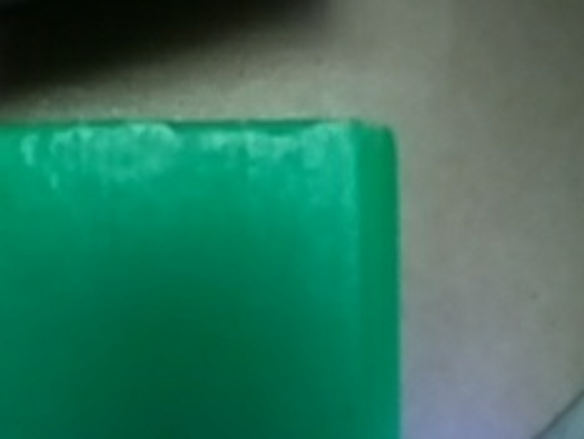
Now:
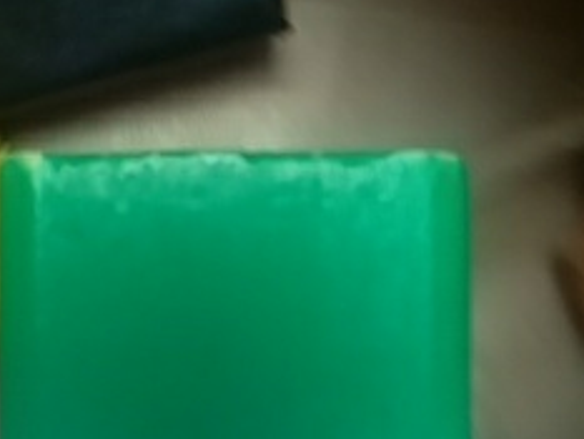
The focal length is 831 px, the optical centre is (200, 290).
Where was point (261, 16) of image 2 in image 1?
out of view
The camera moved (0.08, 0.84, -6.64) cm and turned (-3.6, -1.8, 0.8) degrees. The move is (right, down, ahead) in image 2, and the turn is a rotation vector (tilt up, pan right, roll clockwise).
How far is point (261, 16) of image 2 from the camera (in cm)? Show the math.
Same point in image 1: out of view, so can't triangulate
Depth by eye ≈ 11.1 cm
